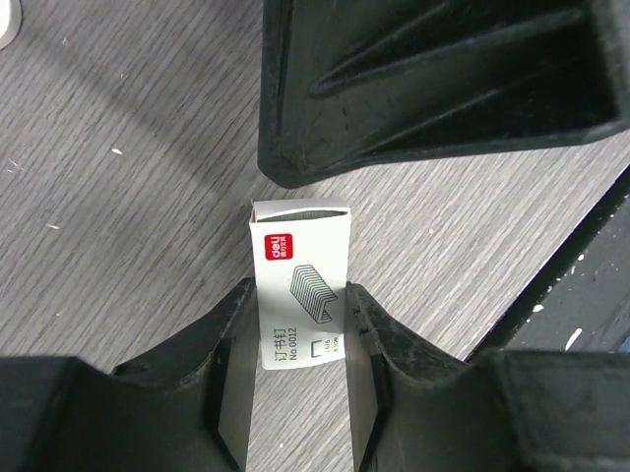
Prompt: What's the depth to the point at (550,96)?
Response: Somewhere near 7.5 centimeters.

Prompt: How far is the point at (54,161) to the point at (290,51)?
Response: Around 10.6 centimeters.

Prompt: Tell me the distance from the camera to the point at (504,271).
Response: 19.4 centimeters from the camera.

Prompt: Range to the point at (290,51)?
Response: Its depth is about 7.6 centimeters.

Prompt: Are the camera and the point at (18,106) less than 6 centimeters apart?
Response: no

